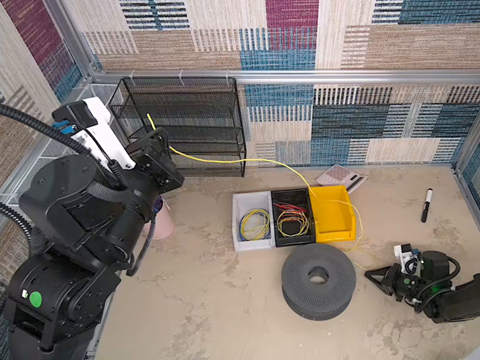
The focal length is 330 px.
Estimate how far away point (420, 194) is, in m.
1.16
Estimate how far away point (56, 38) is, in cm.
83.4
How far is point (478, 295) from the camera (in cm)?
58.4
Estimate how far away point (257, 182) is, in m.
1.20
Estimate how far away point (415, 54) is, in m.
0.96
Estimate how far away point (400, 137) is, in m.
1.20
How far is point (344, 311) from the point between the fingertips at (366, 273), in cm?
12.2
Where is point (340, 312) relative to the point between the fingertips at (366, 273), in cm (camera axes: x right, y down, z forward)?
-7.9, 9.5, -4.3
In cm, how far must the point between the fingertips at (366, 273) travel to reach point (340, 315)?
13.7
